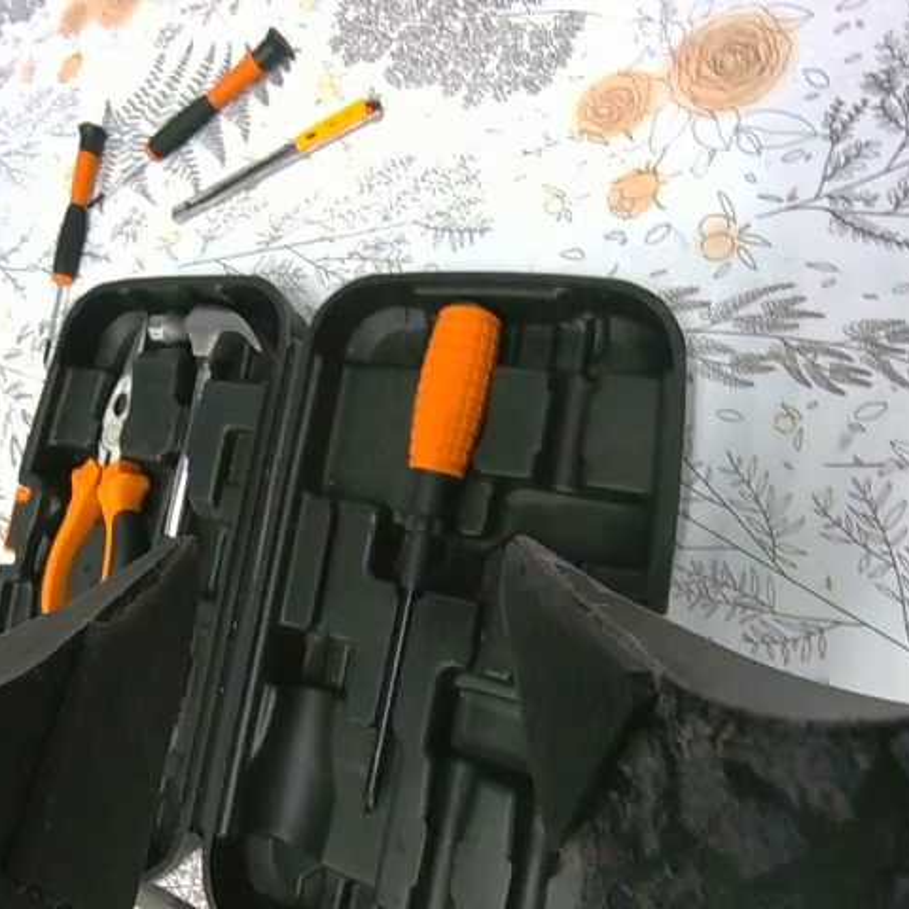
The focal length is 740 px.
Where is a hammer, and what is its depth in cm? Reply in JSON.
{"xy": [199, 330], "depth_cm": 33.7}
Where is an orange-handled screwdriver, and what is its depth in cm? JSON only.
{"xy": [461, 360], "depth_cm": 26.5}
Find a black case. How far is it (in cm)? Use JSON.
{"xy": [300, 478], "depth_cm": 29.3}
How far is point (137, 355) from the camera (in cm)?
35.5
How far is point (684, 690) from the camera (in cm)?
7.2
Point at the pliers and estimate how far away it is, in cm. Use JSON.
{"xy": [110, 487], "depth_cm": 34.1}
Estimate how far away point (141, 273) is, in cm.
39.9
